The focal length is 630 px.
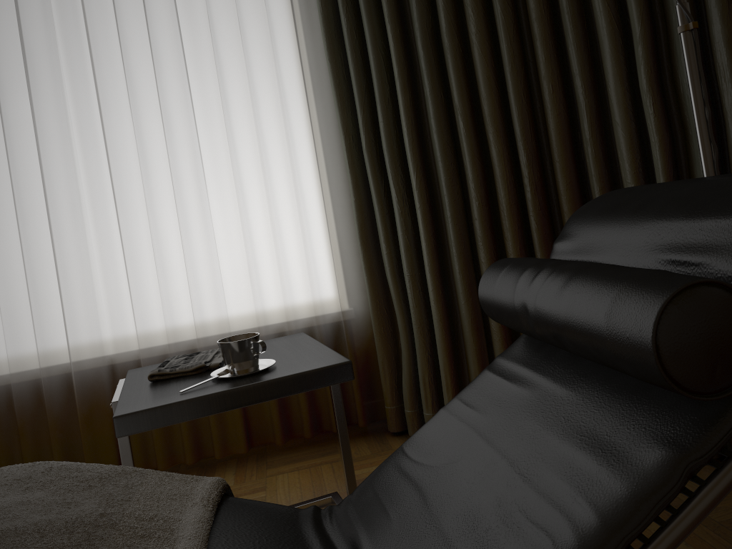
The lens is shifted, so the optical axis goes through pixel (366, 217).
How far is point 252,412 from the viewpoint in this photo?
240 centimetres

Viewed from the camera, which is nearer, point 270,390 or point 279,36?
point 270,390

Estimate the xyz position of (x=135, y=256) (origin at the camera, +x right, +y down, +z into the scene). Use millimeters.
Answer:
(-844, 141, 2312)

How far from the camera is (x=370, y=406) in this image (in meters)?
2.43

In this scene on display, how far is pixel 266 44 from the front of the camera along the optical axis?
7.97 feet

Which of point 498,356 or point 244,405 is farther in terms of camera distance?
point 244,405

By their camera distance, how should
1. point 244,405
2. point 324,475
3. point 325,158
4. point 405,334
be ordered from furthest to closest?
point 325,158, point 405,334, point 324,475, point 244,405

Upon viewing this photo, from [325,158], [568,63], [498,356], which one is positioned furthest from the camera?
[325,158]

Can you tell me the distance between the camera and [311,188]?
2447 mm

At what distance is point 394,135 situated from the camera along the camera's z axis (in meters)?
2.21

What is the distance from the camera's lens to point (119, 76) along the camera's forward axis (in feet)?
7.67

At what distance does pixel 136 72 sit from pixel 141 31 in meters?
0.16

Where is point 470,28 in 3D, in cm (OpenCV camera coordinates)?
(33, -61, 202)

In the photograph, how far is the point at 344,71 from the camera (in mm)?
2342

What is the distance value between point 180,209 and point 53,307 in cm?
57

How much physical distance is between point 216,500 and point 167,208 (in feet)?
4.97

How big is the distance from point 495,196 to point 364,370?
86 cm

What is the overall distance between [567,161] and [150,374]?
4.33 feet

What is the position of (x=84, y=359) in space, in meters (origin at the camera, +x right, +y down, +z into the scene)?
(-1.01, 0.51, 2.27)

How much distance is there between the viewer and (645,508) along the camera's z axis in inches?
25.7

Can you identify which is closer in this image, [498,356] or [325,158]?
[498,356]

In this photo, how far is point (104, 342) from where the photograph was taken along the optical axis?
2315mm

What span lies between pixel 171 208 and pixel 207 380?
1.12 metres
